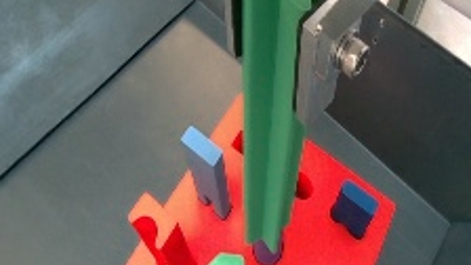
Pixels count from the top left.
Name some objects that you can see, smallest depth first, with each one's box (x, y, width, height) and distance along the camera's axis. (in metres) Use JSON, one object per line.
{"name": "dark blue block", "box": [181, 126, 50, 93], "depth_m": 0.305}
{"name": "blue rectangular block", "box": [181, 126, 42, 40], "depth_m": 0.310}
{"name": "blue rectangular block", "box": [341, 181, 37, 34], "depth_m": 0.344}
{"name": "dark blue block", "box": [330, 181, 48, 57], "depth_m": 0.347}

